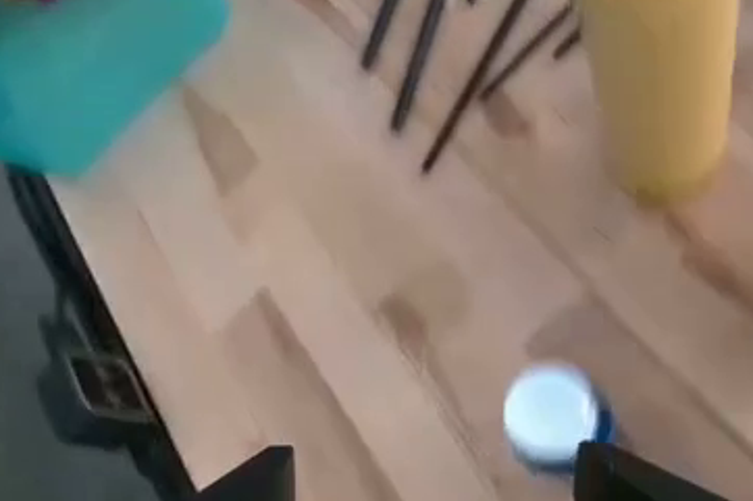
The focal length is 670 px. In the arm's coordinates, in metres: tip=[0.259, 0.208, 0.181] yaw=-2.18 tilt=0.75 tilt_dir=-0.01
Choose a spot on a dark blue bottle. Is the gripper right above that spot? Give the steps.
Dark blue bottle: at (556, 418)
Where the gripper would land: (633, 497)
Gap right in the picture ≈ -0.006 m
Gap up in the picture ≈ 0.021 m
Picture right, in the arm's axes = (cos(yaw), sin(yaw)) = (cos(-2.18), sin(-2.18)) = (-0.572, -0.820)
Picture up, in the arm's axes = (-sin(yaw), cos(yaw)) = (0.820, -0.572)
Move = gap right × picture right + gap up × picture up = -0.006 × (-0.572, -0.820) + 0.021 × (0.820, -0.572) = (0.021, -0.007) m
Target = tip + move = (0.259, 0.208) + (0.021, -0.007) = (0.280, 0.201) m
Length of the move = √(0.021² + (-0.007)²) = 0.022 m
Lined up (within 0.02 m)? 0.022 ≥ 0.02, so no
